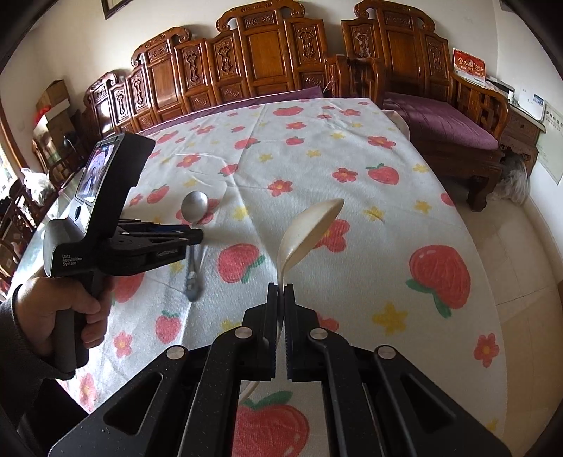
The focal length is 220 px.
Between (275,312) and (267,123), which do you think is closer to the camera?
(275,312)

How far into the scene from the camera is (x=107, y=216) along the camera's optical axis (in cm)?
11.3

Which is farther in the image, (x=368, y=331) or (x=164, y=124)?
(x=164, y=124)

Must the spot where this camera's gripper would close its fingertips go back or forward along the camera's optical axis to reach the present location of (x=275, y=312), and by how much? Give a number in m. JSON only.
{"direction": "back", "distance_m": 0.032}

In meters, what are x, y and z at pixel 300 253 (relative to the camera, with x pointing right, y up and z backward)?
(0.012, -0.010, -0.127)

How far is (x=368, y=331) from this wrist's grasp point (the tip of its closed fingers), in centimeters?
9.1

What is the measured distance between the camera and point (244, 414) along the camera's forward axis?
130 mm

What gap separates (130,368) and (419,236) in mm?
353

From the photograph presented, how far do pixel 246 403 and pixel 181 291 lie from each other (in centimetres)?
13.5

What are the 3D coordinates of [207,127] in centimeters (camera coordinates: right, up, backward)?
(-20.2, 30.6, -52.5)

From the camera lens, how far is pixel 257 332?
0.276 feet

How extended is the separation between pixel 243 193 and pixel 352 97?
1.955ft

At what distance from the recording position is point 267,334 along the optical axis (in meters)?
0.083

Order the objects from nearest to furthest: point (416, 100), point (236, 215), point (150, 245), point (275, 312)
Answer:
point (275, 312) → point (150, 245) → point (236, 215) → point (416, 100)

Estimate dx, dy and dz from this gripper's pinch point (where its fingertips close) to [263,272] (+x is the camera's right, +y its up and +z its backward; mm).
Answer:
(-18, 1, -85)

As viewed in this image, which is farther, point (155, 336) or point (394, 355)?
point (155, 336)

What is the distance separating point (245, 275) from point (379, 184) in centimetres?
21.2

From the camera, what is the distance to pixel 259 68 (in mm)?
963

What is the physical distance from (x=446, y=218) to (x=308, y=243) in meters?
0.217

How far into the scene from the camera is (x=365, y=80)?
2.192 ft

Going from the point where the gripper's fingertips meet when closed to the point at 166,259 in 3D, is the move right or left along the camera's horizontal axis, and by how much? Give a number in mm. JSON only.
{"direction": "left", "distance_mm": 92}

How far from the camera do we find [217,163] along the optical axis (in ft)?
1.218

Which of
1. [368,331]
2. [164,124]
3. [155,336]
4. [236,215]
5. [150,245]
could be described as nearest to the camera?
[150,245]

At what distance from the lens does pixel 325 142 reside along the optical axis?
360 millimetres

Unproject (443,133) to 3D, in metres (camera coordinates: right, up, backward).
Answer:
(0.608, 0.388, -0.564)

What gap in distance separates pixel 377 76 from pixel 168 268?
0.778m

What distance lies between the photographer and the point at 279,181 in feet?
0.997
